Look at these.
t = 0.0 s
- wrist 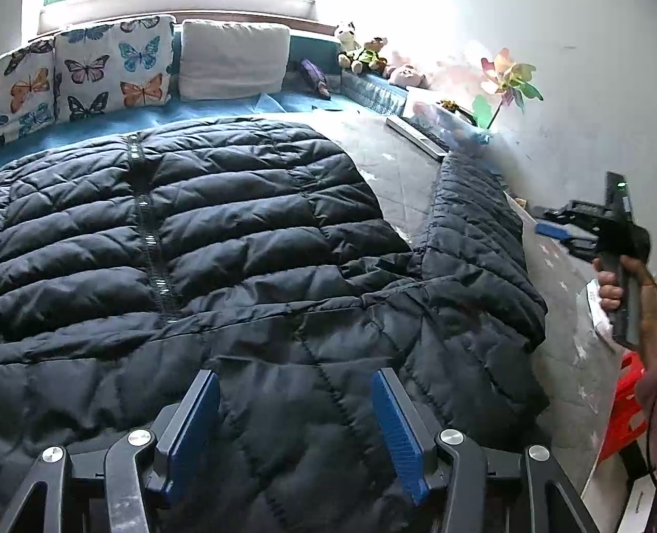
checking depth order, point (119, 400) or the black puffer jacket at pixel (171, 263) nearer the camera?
point (119, 400)
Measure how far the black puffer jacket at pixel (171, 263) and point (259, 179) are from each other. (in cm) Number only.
11.5
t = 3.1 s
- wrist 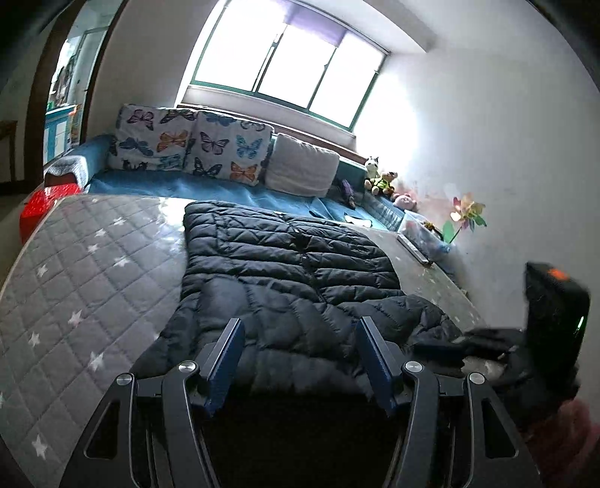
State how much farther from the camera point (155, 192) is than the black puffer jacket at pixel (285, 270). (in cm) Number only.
80.4
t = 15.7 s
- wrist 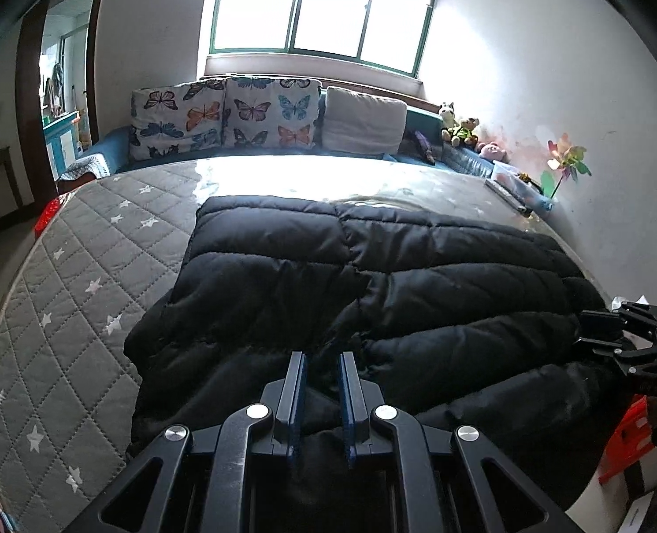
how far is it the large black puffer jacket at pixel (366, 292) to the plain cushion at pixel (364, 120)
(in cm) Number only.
202.2
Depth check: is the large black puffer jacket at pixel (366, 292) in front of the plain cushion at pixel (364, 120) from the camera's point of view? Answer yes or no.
yes
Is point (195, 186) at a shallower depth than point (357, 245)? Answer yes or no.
no
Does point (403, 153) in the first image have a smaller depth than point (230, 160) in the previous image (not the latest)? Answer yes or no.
yes
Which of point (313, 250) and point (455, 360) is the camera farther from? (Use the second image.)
point (313, 250)
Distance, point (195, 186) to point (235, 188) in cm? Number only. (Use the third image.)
7.2
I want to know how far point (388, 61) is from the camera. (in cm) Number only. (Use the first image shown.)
185.5
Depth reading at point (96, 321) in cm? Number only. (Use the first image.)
15.9
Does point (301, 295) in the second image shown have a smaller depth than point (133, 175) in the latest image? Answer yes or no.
yes
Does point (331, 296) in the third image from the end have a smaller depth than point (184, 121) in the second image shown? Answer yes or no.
yes
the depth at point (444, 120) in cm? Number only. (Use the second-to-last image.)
164.9
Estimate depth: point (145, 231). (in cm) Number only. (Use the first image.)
21.7
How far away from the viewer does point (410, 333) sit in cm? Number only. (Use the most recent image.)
15.4
